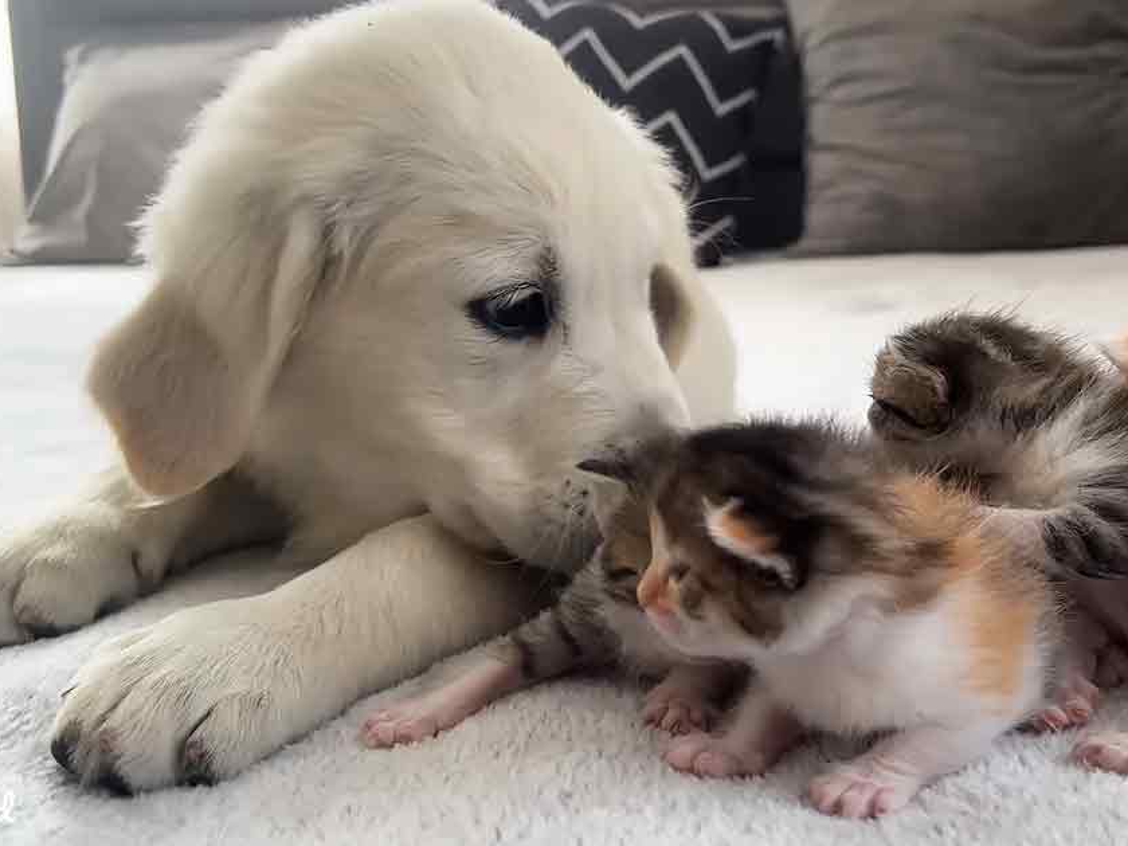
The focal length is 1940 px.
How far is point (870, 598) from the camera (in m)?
0.44
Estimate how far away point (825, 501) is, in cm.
43.8
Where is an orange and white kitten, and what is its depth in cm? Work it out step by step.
Pixel: (843, 606)
Endpoints: (657, 474), (1011, 728)
Size in the image = sqrt((1011 - 657)^2 + (728 - 474)^2) = 436 px
True size: about 10.0 cm
Distance = focal length * true size / size in the image = 1940 * 10.0 / 436 = 44.5 cm
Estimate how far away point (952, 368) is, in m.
0.54
